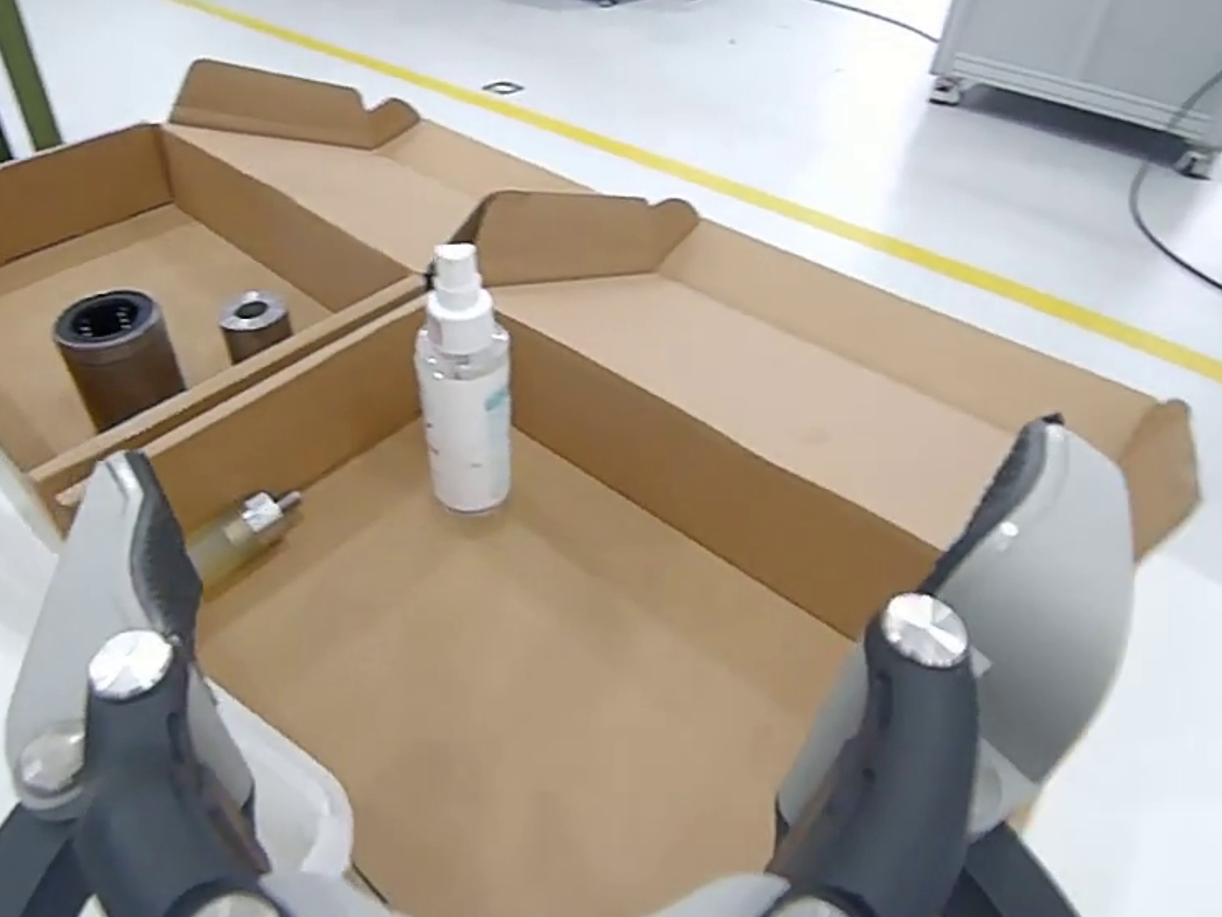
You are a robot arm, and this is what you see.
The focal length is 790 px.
If the robot picked up the cylindrical metal bearing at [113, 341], would it need to carry it left or right to reach the white bottle?
right
Check this for me: is the white bottle narrower than 6 cm? Write 1 for yes and 0 for no.
1
